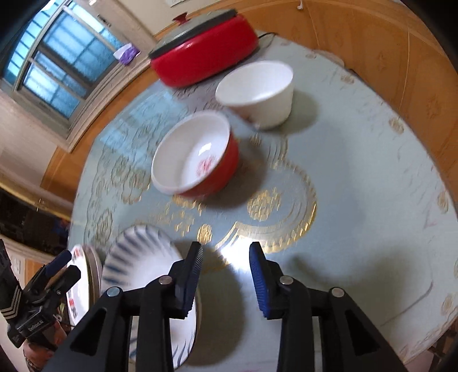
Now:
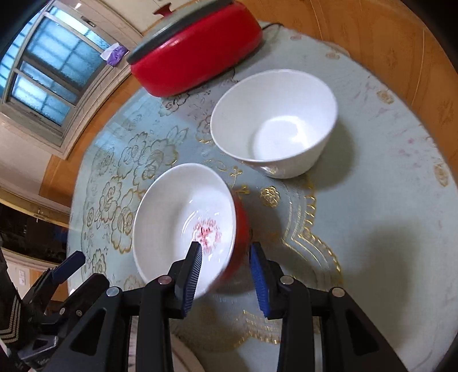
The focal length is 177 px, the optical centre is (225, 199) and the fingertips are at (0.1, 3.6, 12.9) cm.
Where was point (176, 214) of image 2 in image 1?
[186, 156]
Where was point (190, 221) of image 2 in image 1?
[196, 160]
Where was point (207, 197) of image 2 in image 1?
[211, 138]
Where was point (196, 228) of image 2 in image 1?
[200, 165]
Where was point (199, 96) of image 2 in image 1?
[205, 87]
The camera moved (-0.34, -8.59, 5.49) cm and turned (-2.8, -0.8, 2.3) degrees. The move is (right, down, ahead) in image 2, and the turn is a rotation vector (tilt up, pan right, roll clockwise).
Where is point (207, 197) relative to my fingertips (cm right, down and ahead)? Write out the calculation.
Same point in image 1: (211, 138)
Lens distortion: small
With the camera's turn undone = (211, 138) rotated by (2.8, 0.8, -2.3) degrees = (211, 129)
Shift in y = 129 - 197 = -68 px
Pixels from centre = 129 - 199 = -70 px
Depth = (focal length * move down - pixels from centre * move ahead) / shift = (177 * (-8.59) - (-70) * 5.49) / (-68) = (-1520.43 - (-384.3)) / (-68) = -1136.13 / (-68) = 16.7 cm
Right of the camera = (x - centre x) * depth / focal length = (207 - 225) * 16.7 / 177 = -1.7 cm
Down from the camera = (y - centre y) * depth / focal length = (197 - 199) * 16.7 / 177 = -0.2 cm
Offset = (right, down, depth) - fingertips = (-1.7, -0.2, 16.7) - (0.1, 3.6, 12.9) = (-1.8, -3.8, 3.8) cm
Between the fingers? no
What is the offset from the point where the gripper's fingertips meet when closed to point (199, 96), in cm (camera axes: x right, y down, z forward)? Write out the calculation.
Same point in image 1: (205, 87)
Lens distortion: too large to triangulate
Estimated depth ~ 26.9 cm
Right of the camera ~ -4.6 cm
Down from the camera ~ -18.2 cm
Offset = (right, down, depth) - fingertips = (-4.6, -18.2, 26.9) - (0.1, 3.6, 12.9) = (-4.7, -21.8, 14.0) cm
Between the fingers? no
